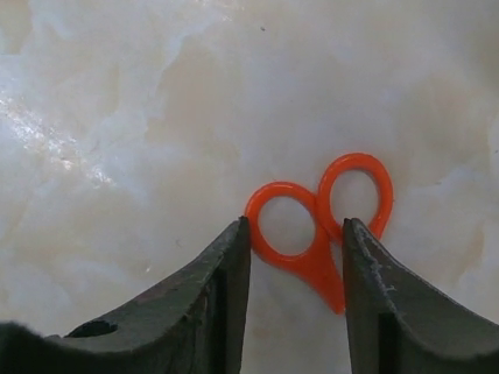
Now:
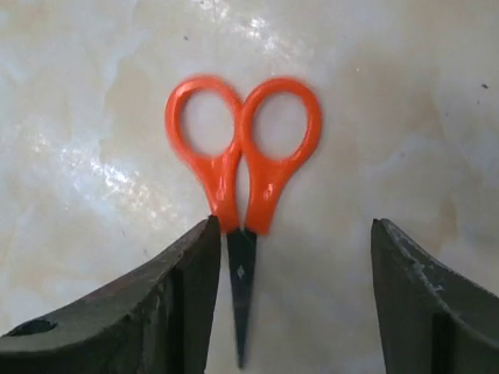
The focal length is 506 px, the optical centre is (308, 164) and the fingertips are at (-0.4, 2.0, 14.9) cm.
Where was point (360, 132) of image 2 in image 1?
[415, 154]
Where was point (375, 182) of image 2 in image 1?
[420, 202]
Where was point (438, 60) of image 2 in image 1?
out of view
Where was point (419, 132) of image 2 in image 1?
[467, 164]
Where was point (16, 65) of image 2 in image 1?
[62, 19]
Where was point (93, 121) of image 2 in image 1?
[144, 98]
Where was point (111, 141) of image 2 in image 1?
[161, 121]
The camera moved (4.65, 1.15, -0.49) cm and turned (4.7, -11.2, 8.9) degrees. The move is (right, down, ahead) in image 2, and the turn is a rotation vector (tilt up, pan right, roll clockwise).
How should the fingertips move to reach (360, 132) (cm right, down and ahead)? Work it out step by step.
In image 1: (415, 154)
Lens distortion: small
Corrected for the turn = (415, 154) rotated by (-4.7, 11.2, -8.9) degrees = (524, 171)
Parallax in x = 524 − 360 = 164 px
Pixels from centre = 524 − 308 = 216 px
Depth = (focal length × move right − pixels from centre × move ahead) ÷ parallax = (506 × 4.65 − 216 × (-0.49)) ÷ 164 = (2352.9 − (-105.84)) ÷ 164 = 2458.74 ÷ 164 = 15.0 cm
Right of the camera = (x − centre x) × depth ÷ focal length = (360 − 308) × 15.0 ÷ 506 = 1.5 cm
Down from the camera = (y − centre y) × depth ÷ focal length = (132 − 164) × 15.0 ÷ 506 = -0.9 cm
Offset = (right, down, depth) − fingertips = (1.5, -0.9, 15.0) − (-0.4, 2.0, 14.9) = (1.9, -2.9, 0.1) cm
Is that point where the fingertips would close? no
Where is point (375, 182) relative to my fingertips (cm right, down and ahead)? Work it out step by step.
In image 1: (420, 202)
Lens distortion: small
Corrected for the turn = (420, 202) rotated by (-4.7, 11.2, -8.9) degrees = (539, 221)
Parallax in x = 539 − 375 = 164 px
Pixels from centre = 539 − 308 = 231 px
Depth = (focal length × move right − pixels from centre × move ahead) ÷ parallax = (506 × 4.65 − 231 × (-0.49)) ÷ 164 = (2352.9 − (-113.19)) ÷ 164 = 2466.09 ÷ 164 = 15.0 cm
Right of the camera = (x − centre x) × depth ÷ focal length = (375 − 308) × 15.0 ÷ 506 = 2.0 cm
Down from the camera = (y − centre y) × depth ÷ focal length = (182 − 164) × 15.0 ÷ 506 = 0.5 cm
Offset = (right, down, depth) − fingertips = (2.0, 0.5, 15.0) − (-0.4, 2.0, 14.9) = (2.4, -1.5, 0.1) cm
Is that point where the fingertips would close? maybe
